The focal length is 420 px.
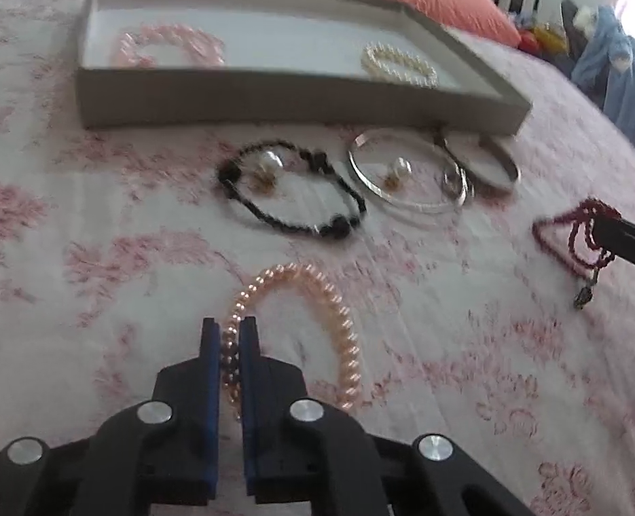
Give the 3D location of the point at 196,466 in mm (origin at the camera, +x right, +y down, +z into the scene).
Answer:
(-18, 35, 61)

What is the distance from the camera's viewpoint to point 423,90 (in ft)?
0.775

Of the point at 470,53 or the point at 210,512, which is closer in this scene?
the point at 210,512

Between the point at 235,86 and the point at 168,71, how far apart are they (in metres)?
0.035

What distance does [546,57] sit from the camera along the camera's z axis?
76.01 inches

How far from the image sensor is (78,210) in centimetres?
14.7

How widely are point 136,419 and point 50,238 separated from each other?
0.104m

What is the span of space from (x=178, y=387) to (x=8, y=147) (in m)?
0.159

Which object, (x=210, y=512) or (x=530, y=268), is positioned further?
(x=530, y=268)

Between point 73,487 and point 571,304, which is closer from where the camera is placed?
point 73,487

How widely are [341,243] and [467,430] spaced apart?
94mm

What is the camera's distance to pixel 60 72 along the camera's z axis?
20.1 centimetres

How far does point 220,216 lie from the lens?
16.9 centimetres

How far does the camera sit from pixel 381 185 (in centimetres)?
21.5

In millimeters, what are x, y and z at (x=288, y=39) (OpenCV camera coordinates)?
(-17, -176, 304)

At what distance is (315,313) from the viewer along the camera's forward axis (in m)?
0.154

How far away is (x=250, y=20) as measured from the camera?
313mm
